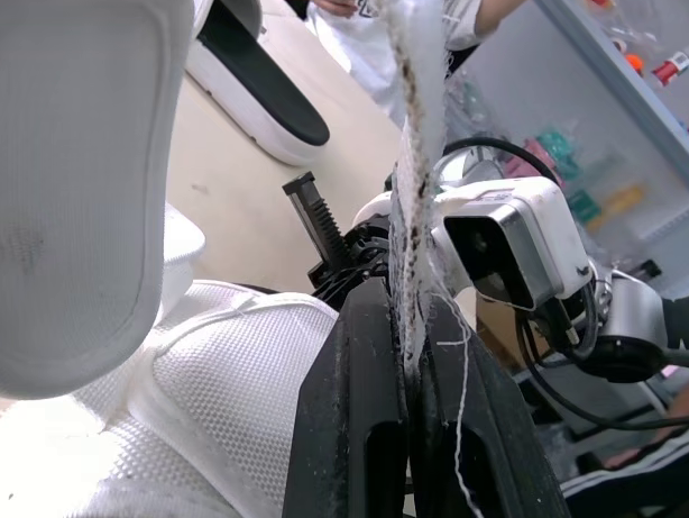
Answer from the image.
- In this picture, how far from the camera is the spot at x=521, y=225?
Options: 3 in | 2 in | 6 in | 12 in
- 6 in
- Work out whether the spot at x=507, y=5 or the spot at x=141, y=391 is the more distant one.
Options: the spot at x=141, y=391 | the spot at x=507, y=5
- the spot at x=507, y=5
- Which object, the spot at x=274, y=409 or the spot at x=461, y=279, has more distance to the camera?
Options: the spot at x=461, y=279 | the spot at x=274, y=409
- the spot at x=461, y=279
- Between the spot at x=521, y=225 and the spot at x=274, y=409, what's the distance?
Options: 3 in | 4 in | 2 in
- 4 in
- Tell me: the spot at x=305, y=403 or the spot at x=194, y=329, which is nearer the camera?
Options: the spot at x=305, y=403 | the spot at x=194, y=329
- the spot at x=305, y=403
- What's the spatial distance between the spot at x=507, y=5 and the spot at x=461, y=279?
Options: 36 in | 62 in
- 36 in
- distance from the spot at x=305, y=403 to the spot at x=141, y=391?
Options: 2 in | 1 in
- 2 in
